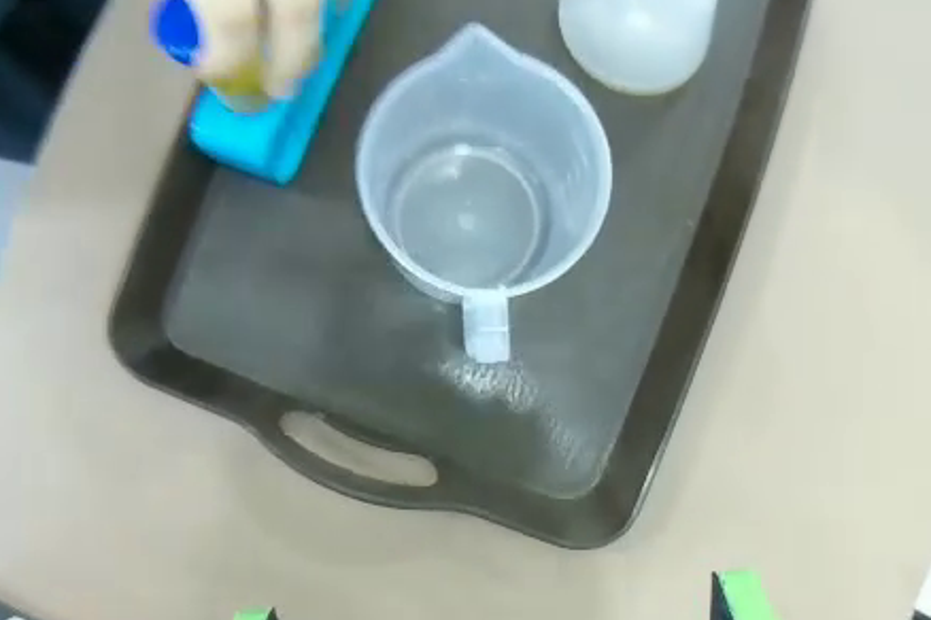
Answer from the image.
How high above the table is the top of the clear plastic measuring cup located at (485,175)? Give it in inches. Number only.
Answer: 5
